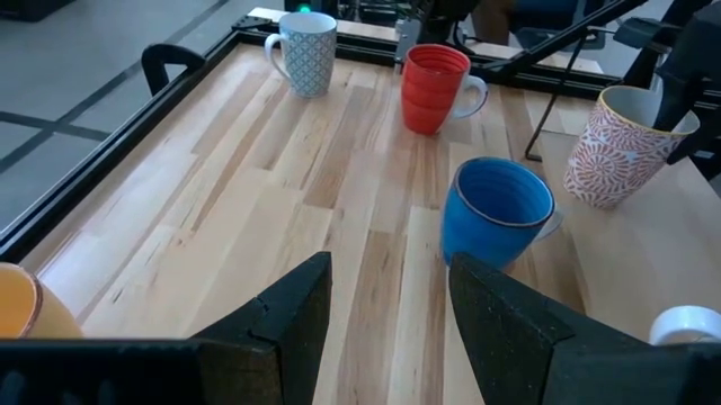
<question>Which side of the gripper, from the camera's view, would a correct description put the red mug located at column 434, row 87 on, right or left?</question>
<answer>Right</answer>
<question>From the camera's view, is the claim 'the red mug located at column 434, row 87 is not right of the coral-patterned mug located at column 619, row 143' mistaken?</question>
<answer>No</answer>
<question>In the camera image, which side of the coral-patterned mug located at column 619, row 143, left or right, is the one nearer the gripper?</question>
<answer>Left</answer>
